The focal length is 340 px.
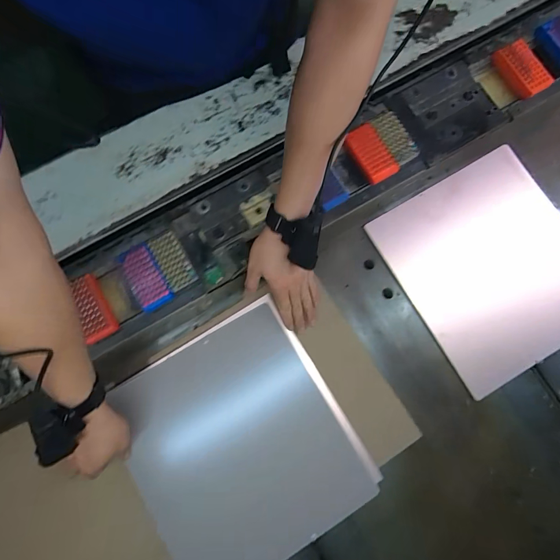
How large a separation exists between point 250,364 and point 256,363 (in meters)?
0.01

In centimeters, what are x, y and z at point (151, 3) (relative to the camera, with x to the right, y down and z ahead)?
(-21.6, -46.5, 57.0)

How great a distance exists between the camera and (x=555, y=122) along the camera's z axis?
2.281ft

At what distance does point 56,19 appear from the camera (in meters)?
0.53

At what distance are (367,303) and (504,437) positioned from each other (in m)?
0.32

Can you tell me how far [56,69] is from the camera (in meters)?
0.56

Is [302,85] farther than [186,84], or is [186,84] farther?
[186,84]

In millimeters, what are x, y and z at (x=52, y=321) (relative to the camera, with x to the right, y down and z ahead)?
(-236, 43, 352)

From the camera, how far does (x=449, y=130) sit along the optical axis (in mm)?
665

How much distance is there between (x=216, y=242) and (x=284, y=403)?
12.93 inches

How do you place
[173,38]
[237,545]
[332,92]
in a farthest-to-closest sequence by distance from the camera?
1. [173,38]
2. [237,545]
3. [332,92]

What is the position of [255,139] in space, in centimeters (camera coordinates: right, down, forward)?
(-4.4, -25.2, 60.5)

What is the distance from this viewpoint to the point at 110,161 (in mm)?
588

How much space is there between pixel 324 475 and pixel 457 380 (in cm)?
27.7

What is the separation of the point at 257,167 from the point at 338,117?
0.27 metres

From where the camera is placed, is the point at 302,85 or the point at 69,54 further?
the point at 69,54

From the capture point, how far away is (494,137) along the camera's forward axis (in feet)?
2.23

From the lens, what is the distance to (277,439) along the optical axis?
0.62m

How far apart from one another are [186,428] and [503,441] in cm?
55.0

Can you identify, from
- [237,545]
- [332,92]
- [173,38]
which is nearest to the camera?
[332,92]

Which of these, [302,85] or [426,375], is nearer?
[302,85]

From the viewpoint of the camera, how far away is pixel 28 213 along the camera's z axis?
31.6cm

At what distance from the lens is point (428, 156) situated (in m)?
0.66
